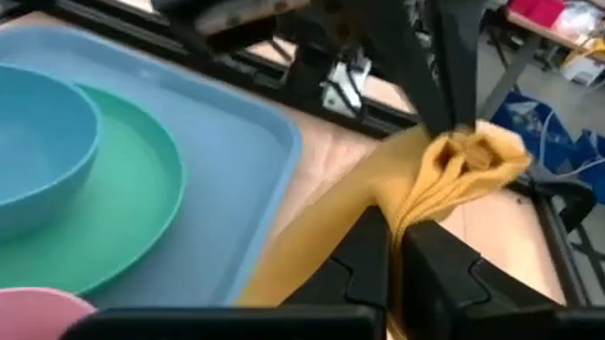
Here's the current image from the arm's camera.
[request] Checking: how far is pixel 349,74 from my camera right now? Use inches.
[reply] 23.5 in
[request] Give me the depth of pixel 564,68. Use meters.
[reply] 3.680 m
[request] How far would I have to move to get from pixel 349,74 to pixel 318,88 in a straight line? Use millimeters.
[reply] 65 mm
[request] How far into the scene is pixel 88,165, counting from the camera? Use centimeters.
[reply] 30.0 cm
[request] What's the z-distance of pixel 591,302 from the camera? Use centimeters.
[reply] 42.6 cm
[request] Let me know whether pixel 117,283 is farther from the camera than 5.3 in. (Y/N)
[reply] Y
